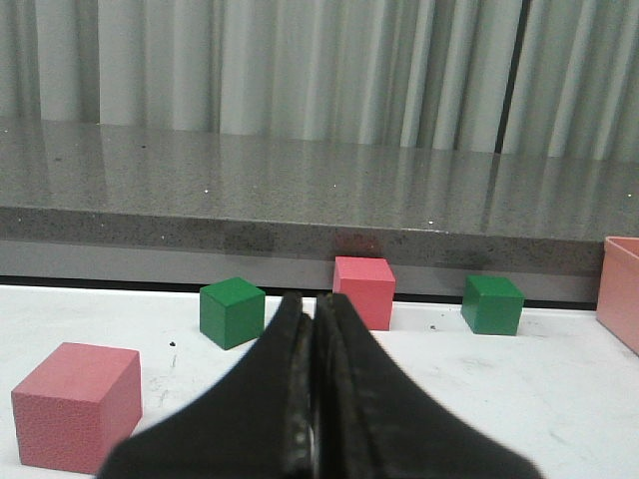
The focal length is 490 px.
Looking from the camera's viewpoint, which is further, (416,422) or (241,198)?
(241,198)

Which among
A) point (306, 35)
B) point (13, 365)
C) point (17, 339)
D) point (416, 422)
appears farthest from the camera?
point (306, 35)

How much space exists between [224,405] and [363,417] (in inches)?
0.78

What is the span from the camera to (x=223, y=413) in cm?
6.7

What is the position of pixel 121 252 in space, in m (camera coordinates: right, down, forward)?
(-0.232, 0.042, 0.574)

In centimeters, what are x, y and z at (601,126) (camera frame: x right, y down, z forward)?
(68.6, -22.2, 120.4)

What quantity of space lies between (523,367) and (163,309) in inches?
15.03

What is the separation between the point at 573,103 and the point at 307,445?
130.2 centimetres

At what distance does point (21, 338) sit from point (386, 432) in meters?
0.510

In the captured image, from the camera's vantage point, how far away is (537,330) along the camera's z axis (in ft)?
1.844

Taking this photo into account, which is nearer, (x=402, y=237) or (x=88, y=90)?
(x=402, y=237)

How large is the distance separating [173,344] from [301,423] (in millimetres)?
446

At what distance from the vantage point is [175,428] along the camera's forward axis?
0.062m

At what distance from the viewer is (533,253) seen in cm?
59.1

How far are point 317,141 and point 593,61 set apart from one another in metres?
0.679

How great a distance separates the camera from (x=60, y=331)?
1.599ft

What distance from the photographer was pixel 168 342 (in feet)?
1.583

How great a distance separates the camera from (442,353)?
19.78 inches

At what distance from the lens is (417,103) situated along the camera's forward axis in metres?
1.169

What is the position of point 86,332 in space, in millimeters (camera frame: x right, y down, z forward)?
(-232, 114, 489)

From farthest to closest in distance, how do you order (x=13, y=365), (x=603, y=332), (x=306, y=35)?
(x=306, y=35) → (x=603, y=332) → (x=13, y=365)

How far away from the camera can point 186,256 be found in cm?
57.9

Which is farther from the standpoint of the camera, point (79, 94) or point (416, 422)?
point (79, 94)
